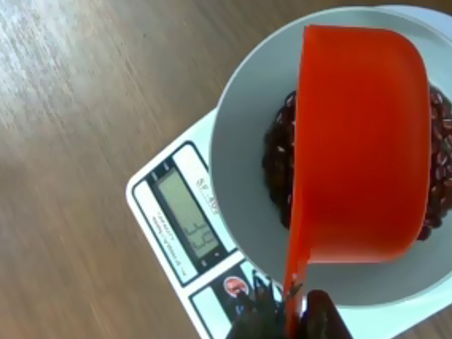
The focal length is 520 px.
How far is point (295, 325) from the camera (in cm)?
8.0
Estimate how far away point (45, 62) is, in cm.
36.4
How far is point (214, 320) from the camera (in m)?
0.29
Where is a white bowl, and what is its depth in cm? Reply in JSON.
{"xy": [360, 285], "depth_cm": 21.9}
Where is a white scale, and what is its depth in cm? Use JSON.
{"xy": [169, 193], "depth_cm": 30.6}
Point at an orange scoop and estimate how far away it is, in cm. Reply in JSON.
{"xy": [360, 188], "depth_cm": 9.8}
